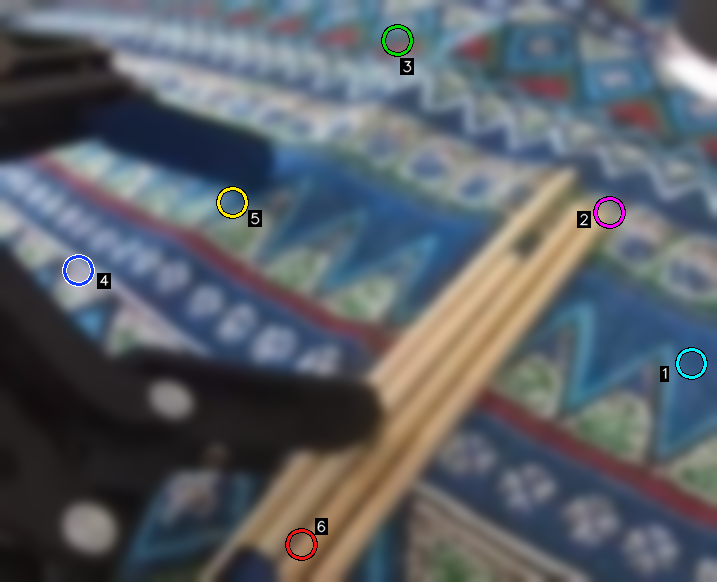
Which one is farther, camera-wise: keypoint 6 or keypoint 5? Keypoint 5.
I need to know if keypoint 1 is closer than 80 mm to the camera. No.
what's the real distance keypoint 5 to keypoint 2 117 mm.
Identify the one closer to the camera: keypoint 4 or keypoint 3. Keypoint 4.
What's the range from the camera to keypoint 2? 184 mm.
